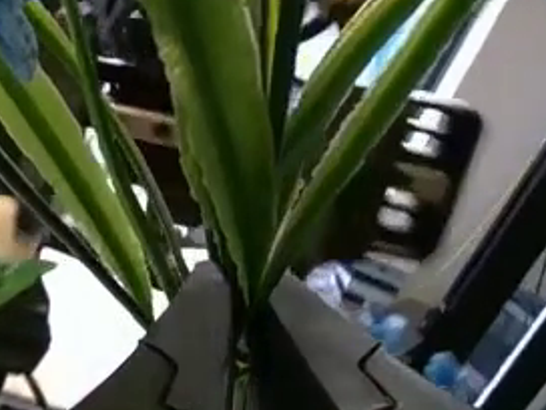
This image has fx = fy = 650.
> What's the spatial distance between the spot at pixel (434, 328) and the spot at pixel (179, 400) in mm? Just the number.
546
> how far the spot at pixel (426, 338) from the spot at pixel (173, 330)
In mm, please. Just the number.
538
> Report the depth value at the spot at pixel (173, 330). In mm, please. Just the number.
77
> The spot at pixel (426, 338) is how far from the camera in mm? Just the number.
586
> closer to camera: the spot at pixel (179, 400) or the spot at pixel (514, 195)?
spot at pixel (179, 400)
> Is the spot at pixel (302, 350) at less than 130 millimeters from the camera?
Yes
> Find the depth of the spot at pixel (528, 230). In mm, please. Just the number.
542
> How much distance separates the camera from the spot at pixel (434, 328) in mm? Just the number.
582
